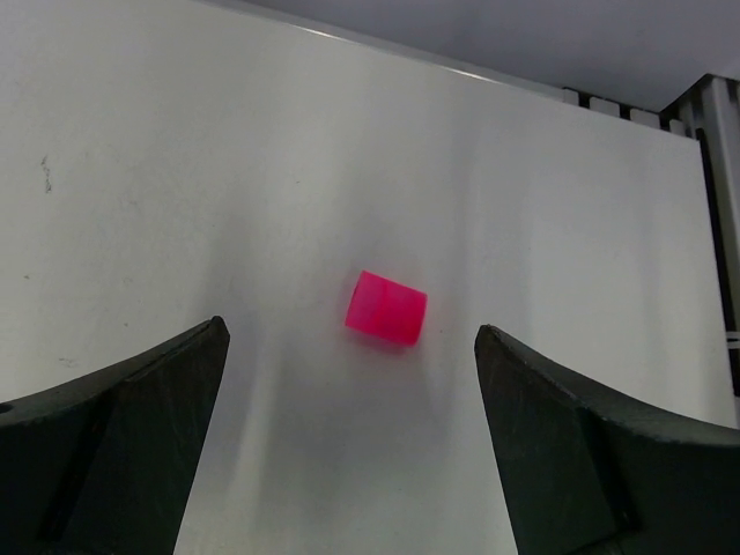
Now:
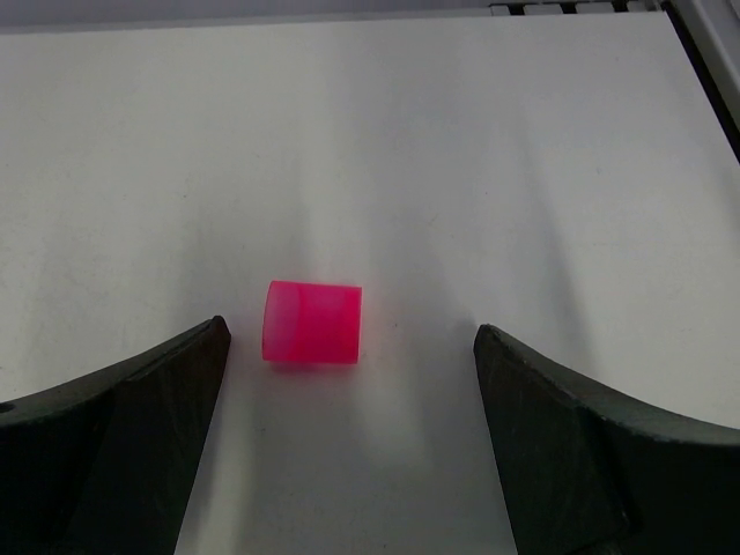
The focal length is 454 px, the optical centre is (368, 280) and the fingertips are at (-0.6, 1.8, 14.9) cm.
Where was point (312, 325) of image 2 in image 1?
[388, 311]
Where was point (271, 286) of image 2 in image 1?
[362, 273]
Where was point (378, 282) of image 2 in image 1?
[441, 294]
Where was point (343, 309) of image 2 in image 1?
[413, 306]
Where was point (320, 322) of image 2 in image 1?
[395, 310]
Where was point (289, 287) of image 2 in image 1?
[376, 279]
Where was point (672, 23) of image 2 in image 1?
[701, 153]
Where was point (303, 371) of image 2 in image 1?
[368, 344]
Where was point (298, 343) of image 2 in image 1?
[376, 320]
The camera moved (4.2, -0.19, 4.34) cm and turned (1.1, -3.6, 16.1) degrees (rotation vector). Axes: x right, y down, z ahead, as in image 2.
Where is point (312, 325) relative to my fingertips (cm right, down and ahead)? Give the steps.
In image 1: (388, 311)
Lens distortion: small
Corrected for the turn = (388, 311) rotated by (-1.1, 3.6, -16.1) degrees = (425, 309)
Shift in x = 425 - 312 = 113 px
Pixels from centre = 425 - 368 = 57 px
Depth = (focal length * move right - pixels from centre * move ahead) / shift = (454 * 4.2 - 57 * 4.34) / 113 = (1906.8 - 247.38) / 113 = 1659.42 / 113 = 14.7 cm
Right of the camera = (x - centre x) * depth / focal length = (312 - 368) * 14.7 / 454 = -1.8 cm
Down from the camera = (y - centre y) * depth / focal length = (325 - 280) * 14.7 / 454 = 1.5 cm
Offset = (right, down, depth) - fingertips = (-1.8, 1.5, 14.7) - (-0.6, 1.8, 14.9) = (-1.2, -0.3, -0.2) cm
Between the fingers? yes
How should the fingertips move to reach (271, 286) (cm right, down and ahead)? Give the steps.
In image 1: (362, 273)
Lens distortion: small
Corrected for the turn = (362, 273) rotated by (-1.1, 3.6, -16.1) degrees = (390, 280)
Shift in x = 390 - 271 = 119 px
Pixels from centre = 390 - 368 = 22 px
Depth = (focal length * move right - pixels from centre * move ahead) / shift = (454 * 4.2 - 22 * 4.34) / 119 = (1906.8 - 95.48) / 119 = 1811.32 / 119 = 15.2 cm
Right of the camera = (x - centre x) * depth / focal length = (271 - 368) * 15.2 / 454 = -3.2 cm
Down from the camera = (y - centre y) * depth / focal length = (286 - 280) * 15.2 / 454 = 0.2 cm
Offset = (right, down, depth) - fingertips = (-3.2, 0.2, 15.2) - (-0.6, 1.8, 14.9) = (-2.6, -1.6, 0.3) cm
Between the fingers? maybe
